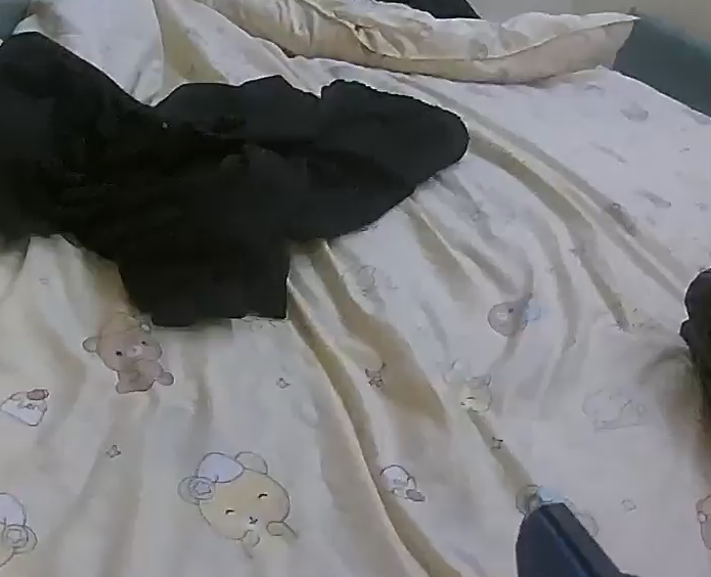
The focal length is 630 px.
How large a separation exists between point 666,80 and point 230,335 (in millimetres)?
1374

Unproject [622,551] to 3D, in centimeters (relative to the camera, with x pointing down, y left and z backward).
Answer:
(15.4, -16.9, -33.7)

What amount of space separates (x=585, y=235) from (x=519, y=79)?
0.670m

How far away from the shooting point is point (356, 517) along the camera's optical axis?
0.334 metres

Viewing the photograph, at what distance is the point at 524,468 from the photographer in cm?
38.3

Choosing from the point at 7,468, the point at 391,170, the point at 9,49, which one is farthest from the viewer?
the point at 391,170

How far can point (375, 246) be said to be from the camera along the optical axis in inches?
22.72

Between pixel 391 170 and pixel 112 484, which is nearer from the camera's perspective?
pixel 112 484

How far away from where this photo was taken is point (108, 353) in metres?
0.387

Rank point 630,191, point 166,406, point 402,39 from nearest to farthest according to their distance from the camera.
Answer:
point 166,406, point 630,191, point 402,39

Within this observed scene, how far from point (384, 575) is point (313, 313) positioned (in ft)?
0.733

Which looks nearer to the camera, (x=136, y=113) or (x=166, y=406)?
(x=166, y=406)

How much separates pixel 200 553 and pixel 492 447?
19.9 centimetres

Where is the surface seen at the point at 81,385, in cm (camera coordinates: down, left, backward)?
(5.9, 16.7, -35.8)

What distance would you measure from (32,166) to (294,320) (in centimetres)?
23.8

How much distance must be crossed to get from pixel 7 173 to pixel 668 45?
1481 millimetres

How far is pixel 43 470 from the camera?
0.300 meters

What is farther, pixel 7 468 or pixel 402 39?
pixel 402 39

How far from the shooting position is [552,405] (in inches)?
17.36

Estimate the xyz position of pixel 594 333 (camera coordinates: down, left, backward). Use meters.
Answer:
(0.035, -0.207, -0.515)

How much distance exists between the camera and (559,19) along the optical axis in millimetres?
1224

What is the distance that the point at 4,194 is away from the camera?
430 millimetres

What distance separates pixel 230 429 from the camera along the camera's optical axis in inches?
14.46
